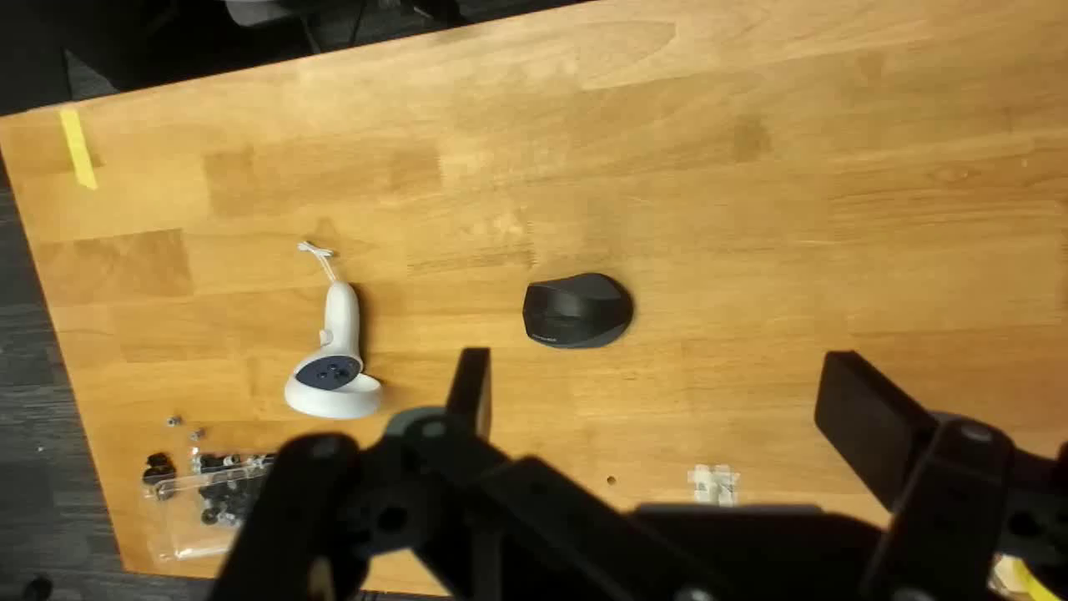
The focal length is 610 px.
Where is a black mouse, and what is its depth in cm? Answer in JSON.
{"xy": [580, 305], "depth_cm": 55.3}
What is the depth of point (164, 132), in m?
0.661
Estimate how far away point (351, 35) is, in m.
1.382
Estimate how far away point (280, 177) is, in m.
0.636
